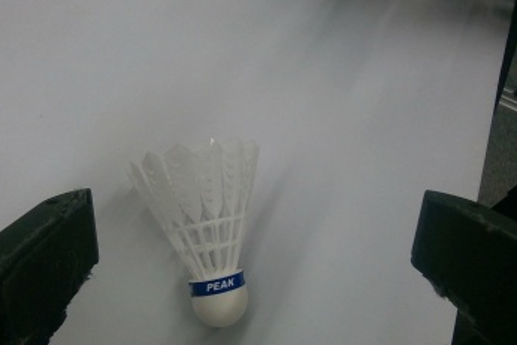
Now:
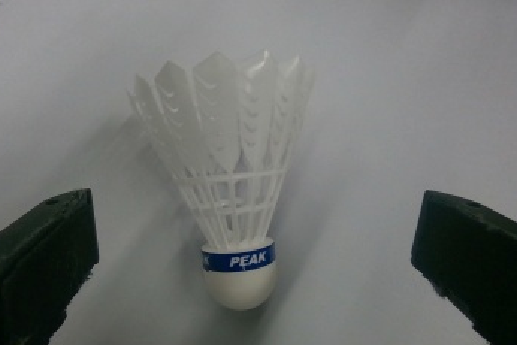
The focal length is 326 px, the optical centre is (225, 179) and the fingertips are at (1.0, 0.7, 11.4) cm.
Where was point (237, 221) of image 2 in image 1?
[209, 256]
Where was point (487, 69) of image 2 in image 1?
[423, 116]
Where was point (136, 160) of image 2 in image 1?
[139, 219]
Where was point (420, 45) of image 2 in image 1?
[362, 104]
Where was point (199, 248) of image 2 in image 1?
[187, 281]
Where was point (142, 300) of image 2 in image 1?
[145, 327]
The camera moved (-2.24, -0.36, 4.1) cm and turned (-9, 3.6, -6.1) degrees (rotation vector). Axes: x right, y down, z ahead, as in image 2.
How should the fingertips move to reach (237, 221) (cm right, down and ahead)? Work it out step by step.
Match in image 1: (209, 256)
Lens distortion: small
Corrected for the turn = (209, 256) rotated by (9, -3.6, 6.1) degrees = (184, 201)
Shift in x = 184 - 237 = -53 px
Pixels from centre = 184 - 225 = -41 px
Depth = (focal length * move right - pixels from centre * move ahead) / shift = (326 * (-2.24) - (-41) * 4.1) / (-53) = (-730.24 - (-168.1)) / (-53) = -562.14 / (-53) = 10.6 cm
Right of the camera = (x - centre x) * depth / focal length = (237 - 225) * 10.6 / 326 = 0.4 cm
Down from the camera = (y - centre y) * depth / focal length = (221 - 179) * 10.6 / 326 = 1.4 cm
Offset = (right, down, depth) - fingertips = (0.4, 1.4, 10.6) - (1.0, 0.7, 11.4) = (-0.6, 0.7, -0.8) cm
Between the fingers? yes
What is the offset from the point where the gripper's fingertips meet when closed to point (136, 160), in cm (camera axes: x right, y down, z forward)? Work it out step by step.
Match in image 1: (139, 219)
Lens distortion: small
Corrected for the turn = (139, 219) rotated by (9, -3.6, 6.1) degrees = (116, 157)
Shift in x = 116 - 136 = -20 px
Pixels from centre = 116 - 225 = -109 px
Depth = (focal length * move right - pixels from centre * move ahead) / shift = (326 * (-2.24) - (-109) * 4.1) / (-20) = (-730.24 - (-446.9)) / (-20) = -283.34 / (-20) = 14.2 cm
Right of the camera = (x - centre x) * depth / focal length = (136 - 225) * 14.2 / 326 = -3.9 cm
Down from the camera = (y - centre y) * depth / focal length = (160 - 179) * 14.2 / 326 = -0.8 cm
Offset = (right, down, depth) - fingertips = (-3.9, -0.8, 14.2) - (1.0, 0.7, 11.4) = (-4.9, -1.5, 2.8) cm
Between the fingers? no
